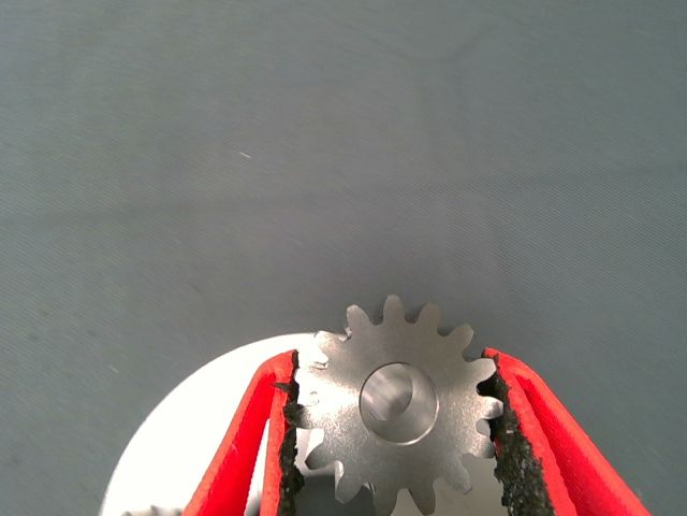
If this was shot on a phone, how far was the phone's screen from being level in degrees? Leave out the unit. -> 11
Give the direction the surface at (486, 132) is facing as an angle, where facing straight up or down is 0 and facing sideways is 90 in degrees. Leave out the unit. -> 0
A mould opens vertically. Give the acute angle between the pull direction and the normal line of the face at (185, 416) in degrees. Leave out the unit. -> 1
